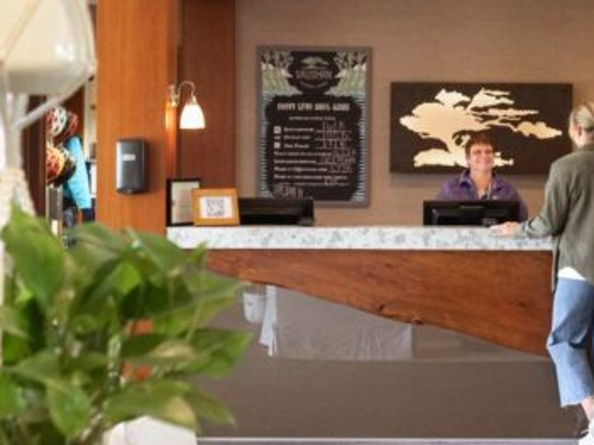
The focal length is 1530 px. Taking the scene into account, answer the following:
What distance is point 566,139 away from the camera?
1087 cm

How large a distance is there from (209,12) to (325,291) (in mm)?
4119

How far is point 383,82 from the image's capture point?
11.0m

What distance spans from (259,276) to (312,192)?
375 centimetres

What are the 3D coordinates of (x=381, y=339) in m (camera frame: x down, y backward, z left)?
(0.56, -7.33, -0.41)

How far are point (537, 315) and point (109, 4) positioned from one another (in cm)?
277

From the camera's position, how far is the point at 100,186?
7.98 metres

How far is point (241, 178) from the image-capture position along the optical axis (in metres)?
11.2

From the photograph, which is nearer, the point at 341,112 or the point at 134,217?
the point at 134,217

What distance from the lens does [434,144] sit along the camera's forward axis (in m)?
11.0

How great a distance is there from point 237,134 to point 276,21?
2.86 ft

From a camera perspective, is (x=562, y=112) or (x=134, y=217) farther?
(x=562, y=112)

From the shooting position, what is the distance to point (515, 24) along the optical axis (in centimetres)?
1093

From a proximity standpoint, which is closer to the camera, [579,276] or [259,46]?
[579,276]

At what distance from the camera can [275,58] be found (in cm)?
1105

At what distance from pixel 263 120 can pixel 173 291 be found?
1018 centimetres

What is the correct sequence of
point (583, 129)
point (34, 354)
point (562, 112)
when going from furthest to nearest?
1. point (562, 112)
2. point (583, 129)
3. point (34, 354)

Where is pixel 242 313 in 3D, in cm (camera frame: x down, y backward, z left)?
(43, -724, 25)

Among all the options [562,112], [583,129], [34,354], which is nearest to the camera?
[34,354]

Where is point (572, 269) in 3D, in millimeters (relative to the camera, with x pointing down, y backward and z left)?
(217, -6887, -1253)

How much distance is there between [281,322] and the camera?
7361 mm

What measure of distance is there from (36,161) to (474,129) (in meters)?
3.17

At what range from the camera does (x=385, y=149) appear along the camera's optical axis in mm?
11083
